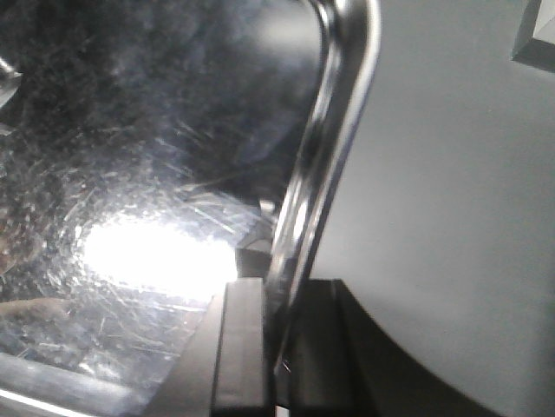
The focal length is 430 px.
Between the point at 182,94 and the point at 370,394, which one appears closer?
the point at 370,394

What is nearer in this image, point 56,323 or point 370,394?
point 370,394

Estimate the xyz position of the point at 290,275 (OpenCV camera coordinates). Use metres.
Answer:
(0.003, 0.020, 0.104)

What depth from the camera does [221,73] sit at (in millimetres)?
139

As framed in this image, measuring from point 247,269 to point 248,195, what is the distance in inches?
0.95

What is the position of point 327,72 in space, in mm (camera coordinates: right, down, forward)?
(15, -38, 134)

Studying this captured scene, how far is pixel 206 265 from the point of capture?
0.470 feet

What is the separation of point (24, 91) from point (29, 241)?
51 millimetres

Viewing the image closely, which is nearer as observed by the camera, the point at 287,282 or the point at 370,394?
the point at 370,394

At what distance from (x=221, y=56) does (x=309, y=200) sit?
0.180 ft

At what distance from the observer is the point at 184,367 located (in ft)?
0.255

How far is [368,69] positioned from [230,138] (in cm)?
4.8

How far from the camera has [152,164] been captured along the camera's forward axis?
14.3 centimetres

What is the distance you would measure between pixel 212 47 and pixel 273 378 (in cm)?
10.0

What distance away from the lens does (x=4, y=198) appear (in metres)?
0.158

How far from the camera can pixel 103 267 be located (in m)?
0.145

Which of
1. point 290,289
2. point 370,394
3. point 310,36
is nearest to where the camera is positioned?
point 370,394

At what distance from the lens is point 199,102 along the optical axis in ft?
0.462

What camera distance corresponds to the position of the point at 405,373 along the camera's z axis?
0.070 m

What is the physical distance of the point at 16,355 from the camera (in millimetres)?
151

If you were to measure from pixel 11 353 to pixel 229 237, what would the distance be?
0.290 feet

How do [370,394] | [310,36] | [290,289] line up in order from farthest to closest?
[310,36] → [290,289] → [370,394]

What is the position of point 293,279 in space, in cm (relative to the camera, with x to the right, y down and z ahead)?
(0.4, 2.0, 10.3)
